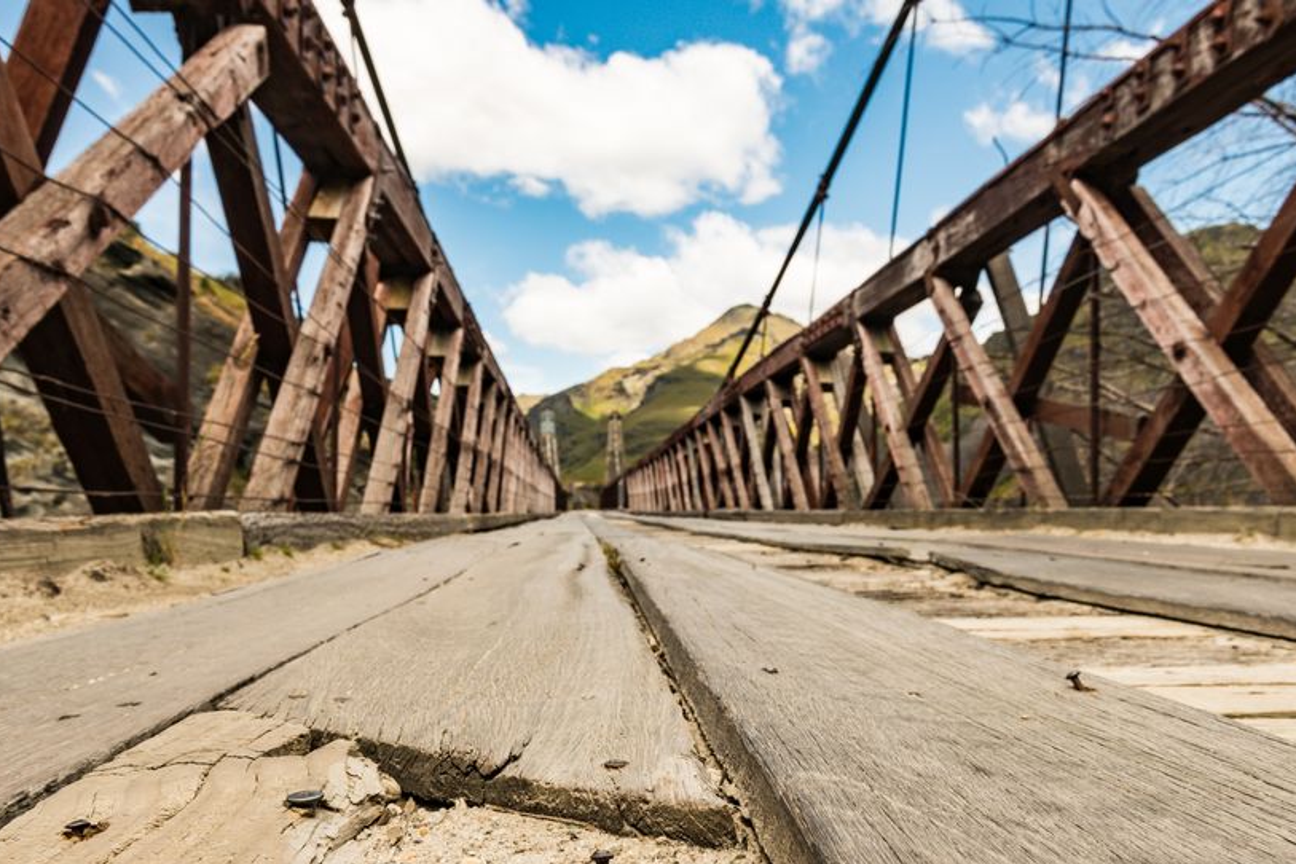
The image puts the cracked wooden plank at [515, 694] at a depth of 371 mm.
